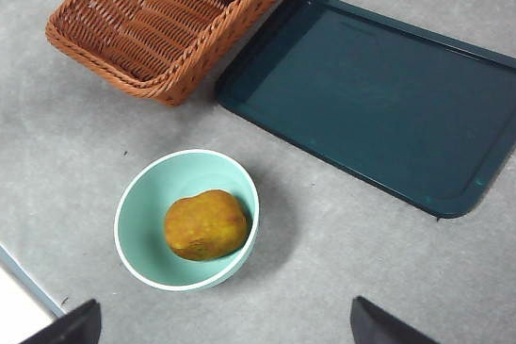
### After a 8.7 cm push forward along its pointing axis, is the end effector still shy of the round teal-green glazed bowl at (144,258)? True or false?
True.

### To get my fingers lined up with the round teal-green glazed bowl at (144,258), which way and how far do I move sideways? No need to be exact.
Left 7 cm.

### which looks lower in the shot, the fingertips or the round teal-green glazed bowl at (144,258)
The fingertips.

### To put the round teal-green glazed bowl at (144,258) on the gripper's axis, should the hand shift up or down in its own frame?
Down.

